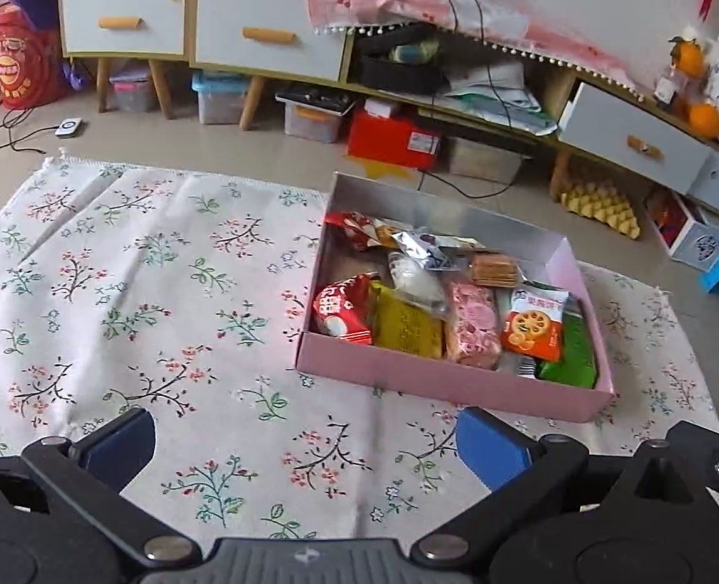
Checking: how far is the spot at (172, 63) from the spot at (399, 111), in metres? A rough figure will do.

0.60

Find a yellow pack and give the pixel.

(406, 325)

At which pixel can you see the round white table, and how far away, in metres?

No round white table visible.

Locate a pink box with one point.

(440, 381)

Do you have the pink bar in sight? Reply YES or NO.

YES.

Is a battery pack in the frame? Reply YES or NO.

NO.

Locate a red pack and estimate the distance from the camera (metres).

(341, 310), 0.30 m

